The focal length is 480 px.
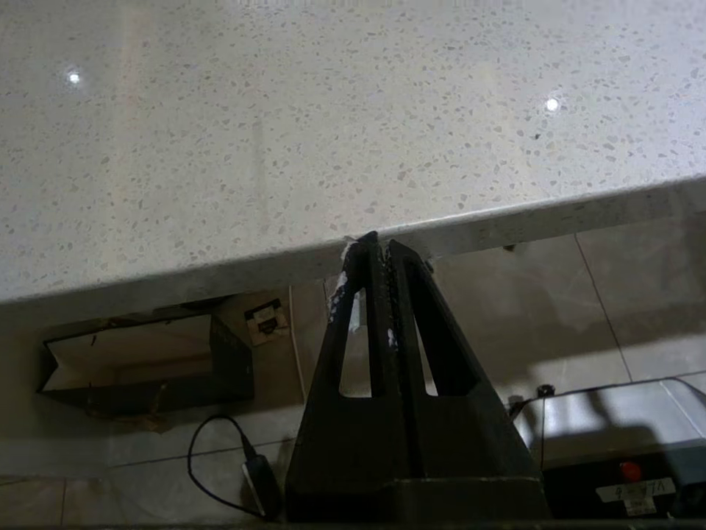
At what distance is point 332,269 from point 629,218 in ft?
0.473

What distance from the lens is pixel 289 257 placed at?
225 millimetres

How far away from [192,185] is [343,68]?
0.101 metres

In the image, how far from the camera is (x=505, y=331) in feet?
3.320

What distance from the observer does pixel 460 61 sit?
25.0 cm

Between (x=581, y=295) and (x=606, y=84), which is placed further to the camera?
(x=581, y=295)

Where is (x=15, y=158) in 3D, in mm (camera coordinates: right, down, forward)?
(-189, -60, 261)

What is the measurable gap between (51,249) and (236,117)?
0.116 meters

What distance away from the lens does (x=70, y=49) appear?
0.932 feet

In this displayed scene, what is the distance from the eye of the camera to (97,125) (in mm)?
262

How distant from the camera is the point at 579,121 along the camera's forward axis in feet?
0.752

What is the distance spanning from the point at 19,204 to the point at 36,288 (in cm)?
5.4

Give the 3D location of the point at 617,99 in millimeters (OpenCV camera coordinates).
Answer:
(126, -79, 232)

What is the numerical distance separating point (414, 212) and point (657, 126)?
11.9 cm

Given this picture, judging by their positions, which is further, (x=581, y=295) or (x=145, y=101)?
(x=581, y=295)

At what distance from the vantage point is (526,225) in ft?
0.741

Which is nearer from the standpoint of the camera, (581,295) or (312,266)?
(312,266)

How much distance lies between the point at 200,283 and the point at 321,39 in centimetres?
14.9

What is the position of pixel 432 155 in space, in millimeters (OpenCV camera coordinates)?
(38, -52, 231)

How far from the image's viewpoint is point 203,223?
23.3 centimetres

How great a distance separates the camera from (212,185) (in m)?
0.240
